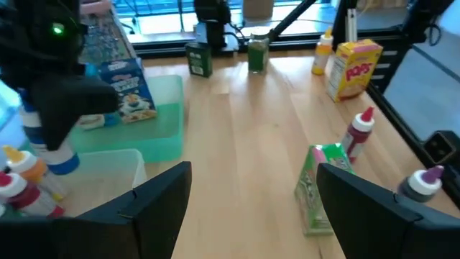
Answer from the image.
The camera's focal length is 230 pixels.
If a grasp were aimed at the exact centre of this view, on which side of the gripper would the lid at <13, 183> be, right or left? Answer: left
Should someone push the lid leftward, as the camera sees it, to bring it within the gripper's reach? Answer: no
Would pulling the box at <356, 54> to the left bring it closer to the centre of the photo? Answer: yes
